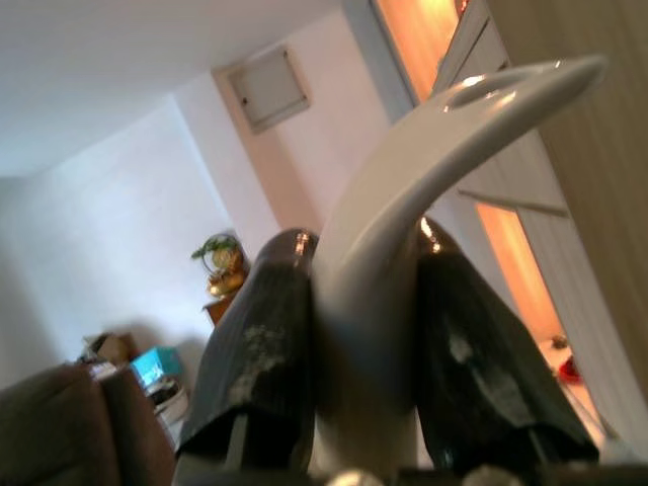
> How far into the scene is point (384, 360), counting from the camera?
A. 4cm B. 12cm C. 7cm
C. 7cm
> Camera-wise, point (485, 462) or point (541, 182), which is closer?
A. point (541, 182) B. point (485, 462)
B. point (485, 462)
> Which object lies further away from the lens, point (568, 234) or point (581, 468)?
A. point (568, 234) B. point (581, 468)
A. point (568, 234)
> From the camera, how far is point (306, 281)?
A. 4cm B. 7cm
B. 7cm
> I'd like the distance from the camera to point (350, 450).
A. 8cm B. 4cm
A. 8cm
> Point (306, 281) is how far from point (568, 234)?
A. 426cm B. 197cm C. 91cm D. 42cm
C. 91cm
